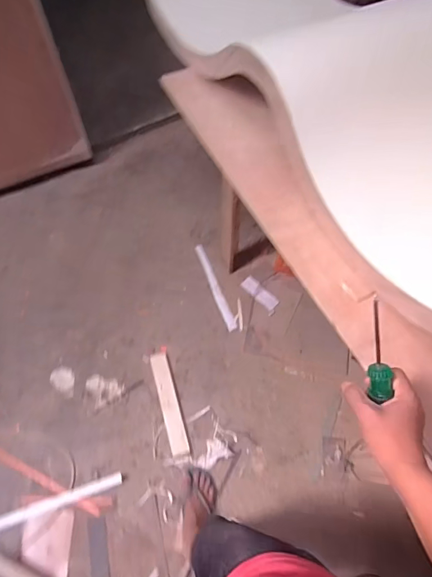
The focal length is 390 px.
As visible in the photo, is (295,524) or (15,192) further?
(15,192)

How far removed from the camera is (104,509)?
4.182ft

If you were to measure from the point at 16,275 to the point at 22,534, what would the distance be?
1003 millimetres

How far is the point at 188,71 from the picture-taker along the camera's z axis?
1.005 metres

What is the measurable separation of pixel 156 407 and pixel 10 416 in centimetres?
53.4

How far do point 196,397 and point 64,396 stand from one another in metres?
0.495

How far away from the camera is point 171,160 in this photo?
205.8 cm

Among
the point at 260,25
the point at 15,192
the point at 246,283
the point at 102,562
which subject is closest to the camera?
the point at 260,25

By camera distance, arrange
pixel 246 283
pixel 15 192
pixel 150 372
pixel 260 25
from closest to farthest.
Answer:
pixel 260 25, pixel 150 372, pixel 246 283, pixel 15 192

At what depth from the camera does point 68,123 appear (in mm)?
1758

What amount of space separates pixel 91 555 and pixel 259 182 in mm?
1218

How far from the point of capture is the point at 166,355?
5.072ft

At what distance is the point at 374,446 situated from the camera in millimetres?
468

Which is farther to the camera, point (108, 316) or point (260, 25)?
point (108, 316)

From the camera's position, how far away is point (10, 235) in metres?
1.836

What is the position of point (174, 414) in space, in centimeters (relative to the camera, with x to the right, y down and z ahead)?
(-15.1, 46.0, 142.9)

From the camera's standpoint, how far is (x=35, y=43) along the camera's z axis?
1460 millimetres

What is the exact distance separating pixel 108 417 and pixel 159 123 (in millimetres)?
1606

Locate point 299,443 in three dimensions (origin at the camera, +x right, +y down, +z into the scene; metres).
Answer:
(0.296, 0.547, 1.383)

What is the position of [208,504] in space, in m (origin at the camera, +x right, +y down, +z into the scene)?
(-0.025, 0.701, 1.273)

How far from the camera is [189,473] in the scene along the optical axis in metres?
1.323

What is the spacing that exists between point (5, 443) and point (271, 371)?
1.002m

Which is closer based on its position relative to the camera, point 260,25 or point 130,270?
point 260,25
